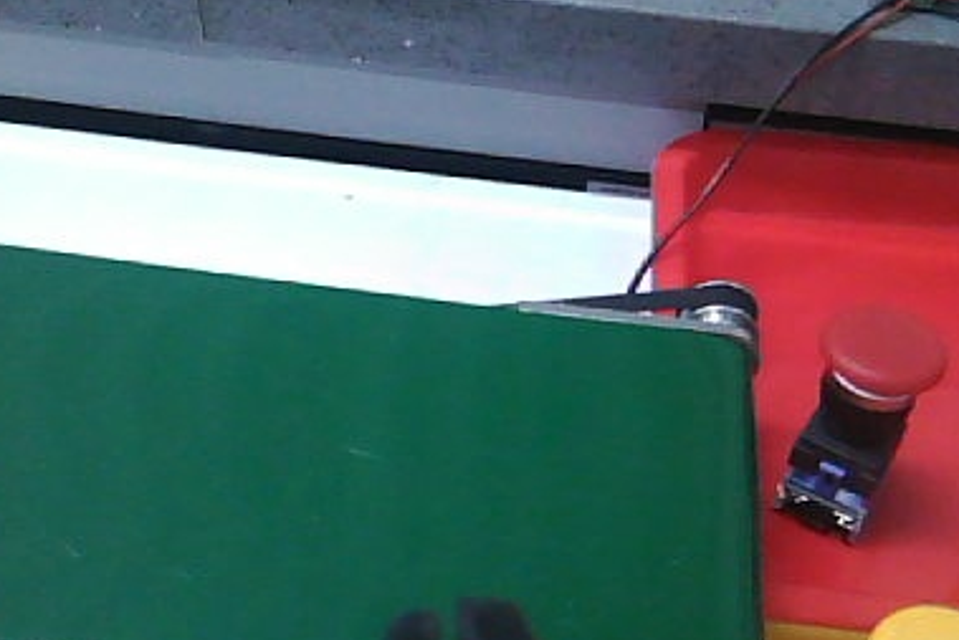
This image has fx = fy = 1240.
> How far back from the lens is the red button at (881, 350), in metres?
0.383
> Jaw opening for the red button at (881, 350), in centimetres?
3.6
